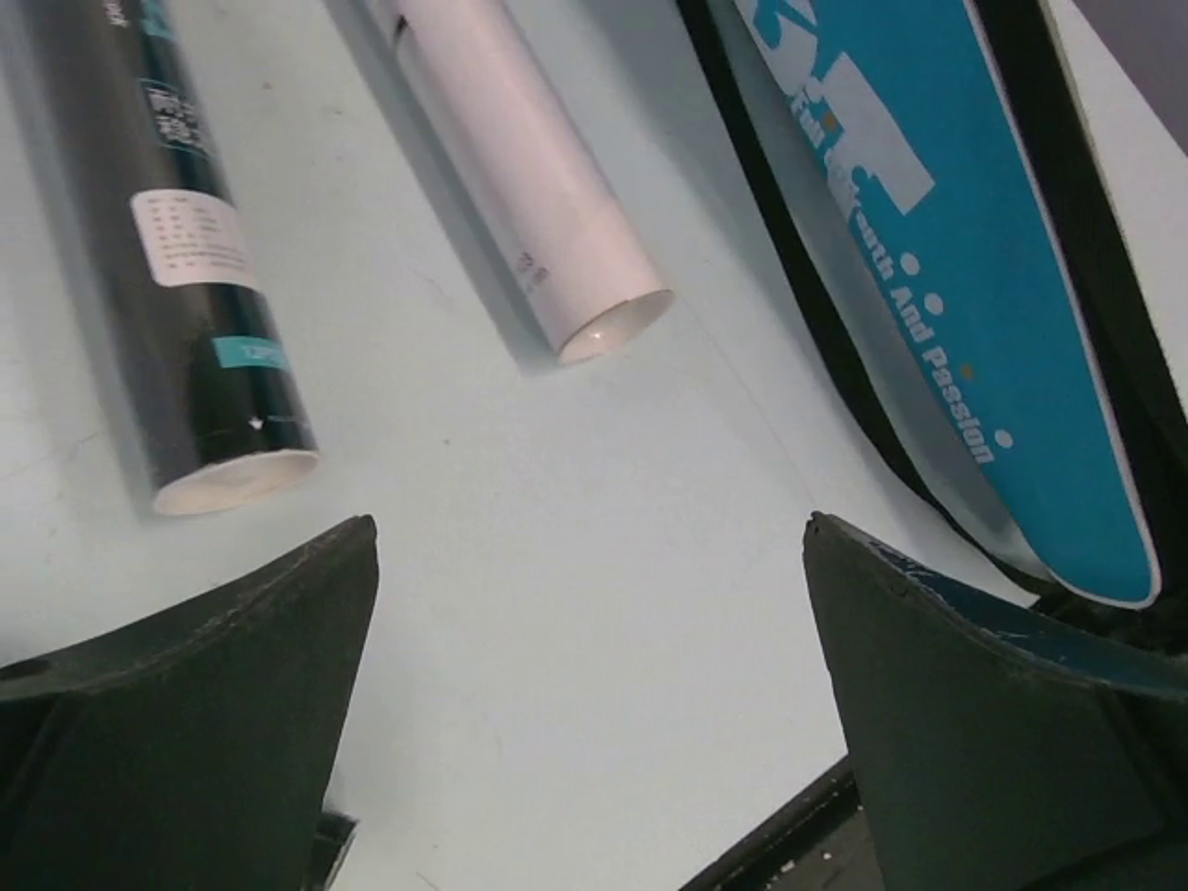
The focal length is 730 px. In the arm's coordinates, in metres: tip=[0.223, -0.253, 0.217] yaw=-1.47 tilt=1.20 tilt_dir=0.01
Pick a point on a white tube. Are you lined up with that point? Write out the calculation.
White tube: at (520, 167)
Going straight down, the gripper lands at: (497, 617)
Offset right in the image ≈ -0.002 m
Offset up in the image ≈ 0.204 m
Image right, in the arm's axes = (cos(yaw), sin(yaw)) = (cos(-1.47), sin(-1.47)) = (0.101, -0.995)
Image up, in the arm's axes = (-sin(yaw), cos(yaw)) = (0.995, 0.101)
Move = offset right × image right + offset up × image up = -0.002 × (0.101, -0.995) + 0.204 × (0.995, 0.101) = (0.203, 0.023) m
Goal = tip + move = (0.223, -0.253) + (0.203, 0.023) = (0.426, -0.230) m
Length of the move = √(0.203² + 0.023²) = 0.204 m
Lined up (within 0.02 m)? 0.204 ≥ 0.02, so no
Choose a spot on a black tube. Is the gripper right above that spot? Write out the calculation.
Black tube: at (158, 262)
Going straight down, the gripper lands at: (497, 617)
Offset right in the image ≈ -0.146 m
Offset up in the image ≈ 0.130 m
Image right, in the arm's axes = (cos(yaw), sin(yaw)) = (cos(-1.47), sin(-1.47)) = (0.101, -0.995)
Image up, in the arm's axes = (-sin(yaw), cos(yaw)) = (0.995, 0.101)
Move = offset right × image right + offset up × image up = -0.146 × (0.101, -0.995) + 0.130 × (0.995, 0.101) = (0.115, 0.158) m
Goal = tip + move = (0.223, -0.253) + (0.115, 0.158) = (0.338, -0.095) m
Length of the move = √(0.115² + 0.158²) = 0.195 m
Lined up (within 0.02 m)? 0.195 ≥ 0.02, so no
